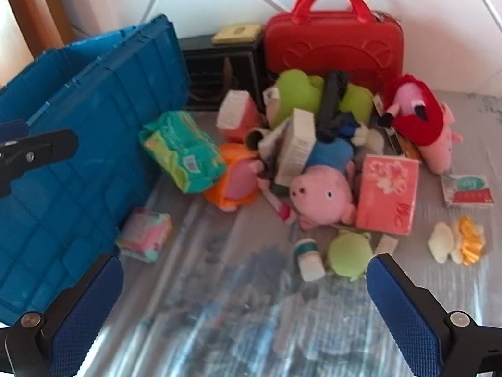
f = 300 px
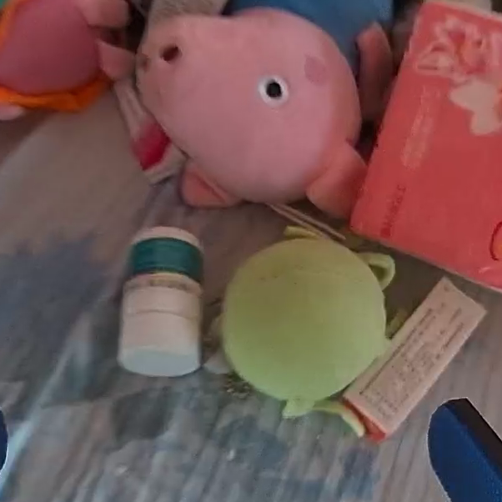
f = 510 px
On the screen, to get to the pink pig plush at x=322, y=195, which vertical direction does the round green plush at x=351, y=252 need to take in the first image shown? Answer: up
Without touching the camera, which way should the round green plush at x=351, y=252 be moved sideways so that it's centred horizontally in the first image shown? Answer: left
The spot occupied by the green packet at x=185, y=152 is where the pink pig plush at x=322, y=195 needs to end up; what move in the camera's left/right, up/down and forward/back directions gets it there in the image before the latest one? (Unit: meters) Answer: 0.209 m left, 0.067 m up and 0.040 m forward
